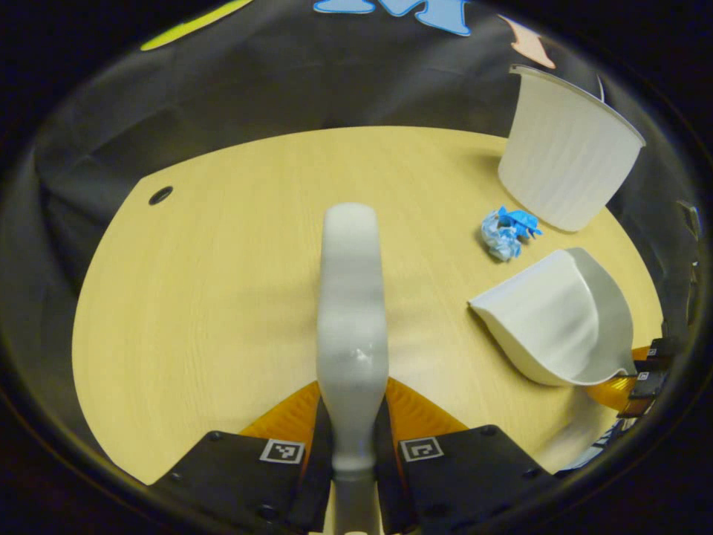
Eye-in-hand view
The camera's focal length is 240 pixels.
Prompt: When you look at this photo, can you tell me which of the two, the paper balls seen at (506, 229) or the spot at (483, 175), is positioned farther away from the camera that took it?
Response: spot at (483, 175)

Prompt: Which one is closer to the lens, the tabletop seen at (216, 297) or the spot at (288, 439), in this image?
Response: spot at (288, 439)

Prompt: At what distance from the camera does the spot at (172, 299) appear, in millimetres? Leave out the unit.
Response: 202

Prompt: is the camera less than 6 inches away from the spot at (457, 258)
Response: no

